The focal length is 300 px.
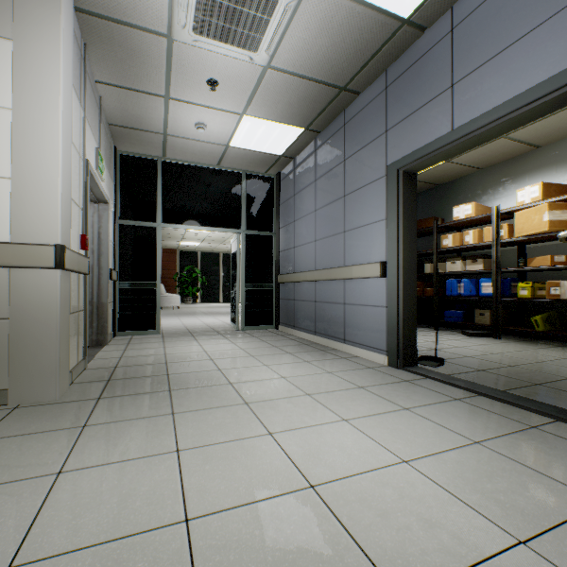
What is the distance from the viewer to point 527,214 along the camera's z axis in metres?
4.73

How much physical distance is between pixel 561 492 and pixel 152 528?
159 centimetres

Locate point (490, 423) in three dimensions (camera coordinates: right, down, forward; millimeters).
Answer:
(1277, 864, 1870)

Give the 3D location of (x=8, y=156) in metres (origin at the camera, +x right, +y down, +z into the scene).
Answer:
(-1.97, -0.91, 2.15)

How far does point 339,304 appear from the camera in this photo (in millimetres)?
4218

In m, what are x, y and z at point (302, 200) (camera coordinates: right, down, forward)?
(0.34, -1.45, 5.33)

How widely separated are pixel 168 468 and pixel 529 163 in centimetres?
704

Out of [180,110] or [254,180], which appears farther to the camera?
[254,180]

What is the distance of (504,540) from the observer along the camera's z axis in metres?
0.99

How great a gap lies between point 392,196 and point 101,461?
10.7 feet

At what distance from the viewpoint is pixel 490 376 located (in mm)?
2912

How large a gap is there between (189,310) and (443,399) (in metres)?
11.1

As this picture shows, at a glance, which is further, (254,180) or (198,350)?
(254,180)

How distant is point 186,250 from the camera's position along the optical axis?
18310mm

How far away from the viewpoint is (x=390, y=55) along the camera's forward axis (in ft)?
10.6

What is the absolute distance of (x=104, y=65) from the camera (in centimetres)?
334

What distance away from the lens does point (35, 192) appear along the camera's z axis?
218cm

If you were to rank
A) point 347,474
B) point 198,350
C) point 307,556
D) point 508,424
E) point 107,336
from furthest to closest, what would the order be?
point 107,336 → point 198,350 → point 508,424 → point 347,474 → point 307,556

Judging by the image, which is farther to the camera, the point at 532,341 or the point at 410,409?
the point at 532,341

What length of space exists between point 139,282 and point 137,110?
108 inches

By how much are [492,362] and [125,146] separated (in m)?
6.34

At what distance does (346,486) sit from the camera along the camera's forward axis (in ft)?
4.12

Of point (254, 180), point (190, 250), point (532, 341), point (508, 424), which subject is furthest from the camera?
point (190, 250)
